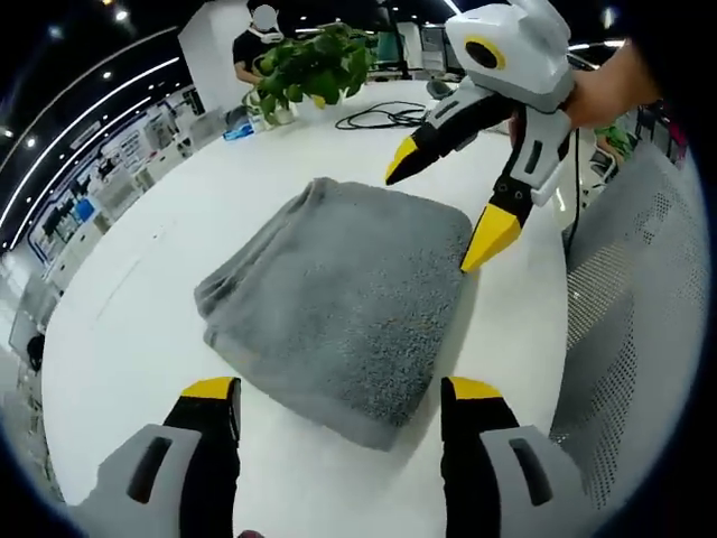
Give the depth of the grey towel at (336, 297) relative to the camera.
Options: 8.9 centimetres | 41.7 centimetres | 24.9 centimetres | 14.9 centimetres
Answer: 14.9 centimetres
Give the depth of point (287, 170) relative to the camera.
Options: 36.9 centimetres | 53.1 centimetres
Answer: 36.9 centimetres
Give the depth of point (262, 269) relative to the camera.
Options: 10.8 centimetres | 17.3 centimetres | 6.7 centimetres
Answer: 17.3 centimetres
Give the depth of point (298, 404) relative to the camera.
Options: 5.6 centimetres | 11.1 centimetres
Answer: 11.1 centimetres
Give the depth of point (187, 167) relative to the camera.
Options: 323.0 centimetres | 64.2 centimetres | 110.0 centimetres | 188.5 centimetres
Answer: 64.2 centimetres
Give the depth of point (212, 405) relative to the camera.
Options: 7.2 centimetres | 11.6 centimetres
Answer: 7.2 centimetres
